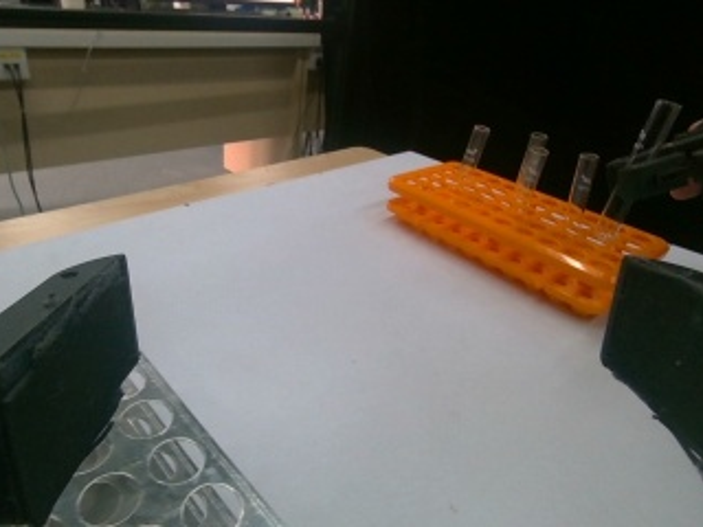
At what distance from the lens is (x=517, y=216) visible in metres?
0.46

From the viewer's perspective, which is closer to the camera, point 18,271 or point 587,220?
point 18,271

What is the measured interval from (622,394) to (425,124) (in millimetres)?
1254

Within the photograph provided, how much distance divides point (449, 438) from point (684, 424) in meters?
0.22

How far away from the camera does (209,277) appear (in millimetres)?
389

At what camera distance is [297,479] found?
9.54 inches

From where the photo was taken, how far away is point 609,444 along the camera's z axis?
29.4cm

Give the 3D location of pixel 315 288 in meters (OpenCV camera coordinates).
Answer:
(-0.031, 0.021, 0.397)

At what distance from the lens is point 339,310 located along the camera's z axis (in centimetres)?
37.5

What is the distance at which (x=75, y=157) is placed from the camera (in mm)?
1463

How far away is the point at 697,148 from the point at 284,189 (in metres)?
0.40

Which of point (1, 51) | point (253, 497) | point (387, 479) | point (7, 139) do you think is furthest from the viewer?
point (7, 139)

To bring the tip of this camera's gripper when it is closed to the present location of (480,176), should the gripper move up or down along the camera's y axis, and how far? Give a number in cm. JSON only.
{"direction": "up", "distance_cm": 10.5}

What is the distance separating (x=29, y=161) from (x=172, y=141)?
1.542ft

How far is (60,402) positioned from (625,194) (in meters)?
0.36

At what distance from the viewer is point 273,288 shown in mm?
389

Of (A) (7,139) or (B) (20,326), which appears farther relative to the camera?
(A) (7,139)

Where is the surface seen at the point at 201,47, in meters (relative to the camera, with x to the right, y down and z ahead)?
(-0.508, -0.729, 1.560)

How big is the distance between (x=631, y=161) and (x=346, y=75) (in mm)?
1322

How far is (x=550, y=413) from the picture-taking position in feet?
1.02

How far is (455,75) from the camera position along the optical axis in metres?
1.35

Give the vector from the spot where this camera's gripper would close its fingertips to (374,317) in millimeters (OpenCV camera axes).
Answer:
(15, 35, 261)

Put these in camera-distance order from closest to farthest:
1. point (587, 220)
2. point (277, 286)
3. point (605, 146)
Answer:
point (277, 286), point (587, 220), point (605, 146)

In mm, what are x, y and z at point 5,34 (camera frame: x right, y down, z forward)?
(-920, -612, 1188)

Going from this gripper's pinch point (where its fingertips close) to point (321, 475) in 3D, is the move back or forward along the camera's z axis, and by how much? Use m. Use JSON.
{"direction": "forward", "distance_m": 0.133}

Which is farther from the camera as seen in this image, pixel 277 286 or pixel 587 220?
pixel 587 220

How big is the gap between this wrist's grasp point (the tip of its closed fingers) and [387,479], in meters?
0.17
